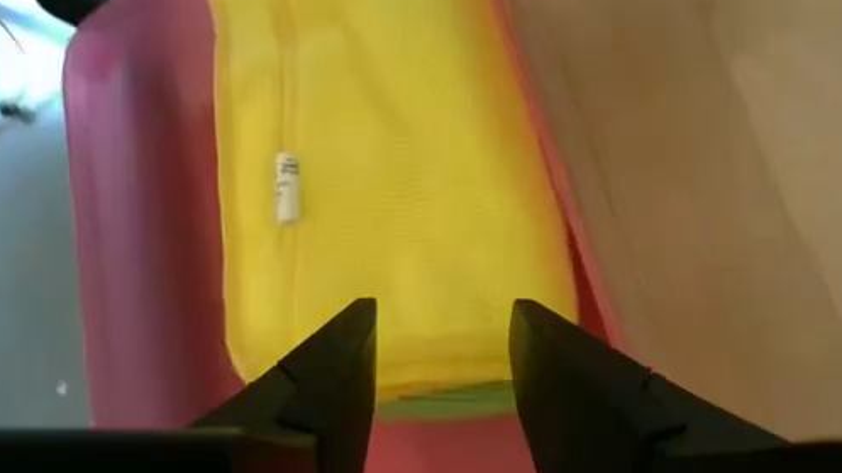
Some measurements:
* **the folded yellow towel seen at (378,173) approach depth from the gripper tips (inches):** 2.6
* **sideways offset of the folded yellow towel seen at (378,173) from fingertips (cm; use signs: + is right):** -1.7
